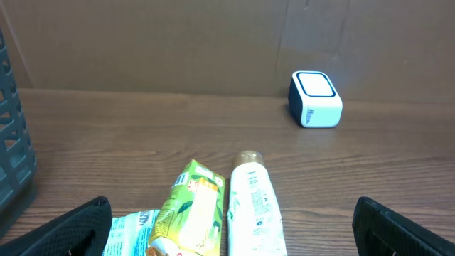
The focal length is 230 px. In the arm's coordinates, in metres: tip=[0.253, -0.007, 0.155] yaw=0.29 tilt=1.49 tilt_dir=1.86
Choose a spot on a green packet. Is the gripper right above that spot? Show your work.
Green packet: pixel (185, 235)
Where the gripper would land: below the image
Offset right in the image ≈ -0.030 m
Offset up in the image ≈ 0.074 m
Image right, in the arm's axes = (cos(yaw), sin(yaw)) = (cos(0.29), sin(0.29)) = (0.958, 0.286)
Image up, in the arm's axes = (-sin(yaw), cos(yaw)) = (-0.286, 0.958)
Move = offset right · image right + offset up · image up = -0.030 · (0.958, 0.286) + 0.074 · (-0.286, 0.958) = (-0.050, 0.062) m
Goal = tip + move = (0.253, -0.007) + (-0.050, 0.062) = (0.203, 0.055) m
Distance to move = √((-0.050)² + 0.062²) = 0.080 m
Lined up (within 0.02 m)? 0.080 ≥ 0.02, so no
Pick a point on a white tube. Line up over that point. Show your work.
White tube: pixel (257, 237)
Where the gripper would land: below the image
Offset right in the image ≈ 0.039 m
Offset up in the image ≈ 0.077 m
Image right, in the arm's axes = (cos(yaw), sin(yaw)) = (cos(0.29), sin(0.29)) = (0.958, 0.286)
Image up, in the arm's axes = (-sin(yaw), cos(yaw)) = (-0.286, 0.958)
Move = offset right · image right + offset up · image up = 0.039 · (0.958, 0.286) + 0.077 · (-0.286, 0.958) = (0.015, 0.085) m
Goal = tip + move = (0.253, -0.007) + (0.015, 0.085) = (0.268, 0.078) m
Distance to move = √(0.015² + 0.085²) = 0.086 m
Already lined up (within 0.02 m)? 0.086 ≥ 0.02, so no
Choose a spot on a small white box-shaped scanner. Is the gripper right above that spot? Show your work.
Small white box-shaped scanner: pixel (315, 99)
Where the gripper would land: below the image
Offset right in the image ≈ 0.187 m
Offset up in the image ≈ 0.377 m
Image right, in the arm's axes = (cos(yaw), sin(yaw)) = (cos(0.29), sin(0.29)) = (0.958, 0.286)
Image up, in the arm's axes = (-sin(yaw), cos(yaw)) = (-0.286, 0.958)
Move = offset right · image right + offset up · image up = 0.187 · (0.958, 0.286) + 0.377 · (-0.286, 0.958) = (0.071, 0.415) m
Goal = tip + move = (0.253, -0.007) + (0.071, 0.415) = (0.324, 0.408) m
Distance to move = √(0.071² + 0.415²) = 0.421 m
Lined up (within 0.02 m)? 0.421 ≥ 0.02, so no
